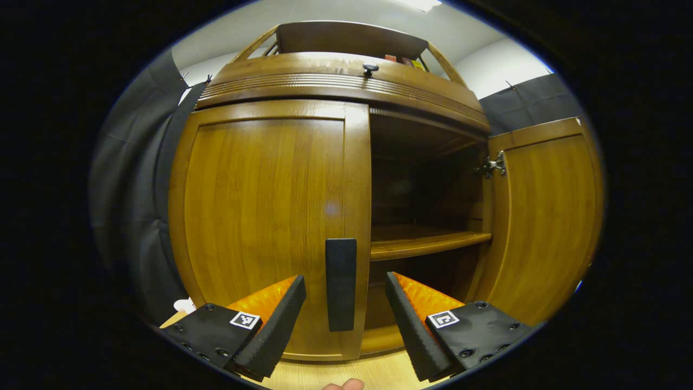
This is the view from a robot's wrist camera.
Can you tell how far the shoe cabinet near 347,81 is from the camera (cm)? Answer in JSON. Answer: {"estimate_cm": 20}
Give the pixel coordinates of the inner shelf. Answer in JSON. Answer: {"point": [428, 244]}
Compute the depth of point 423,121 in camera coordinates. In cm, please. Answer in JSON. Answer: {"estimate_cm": 24}
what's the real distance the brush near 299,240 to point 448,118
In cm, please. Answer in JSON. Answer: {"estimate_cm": null}
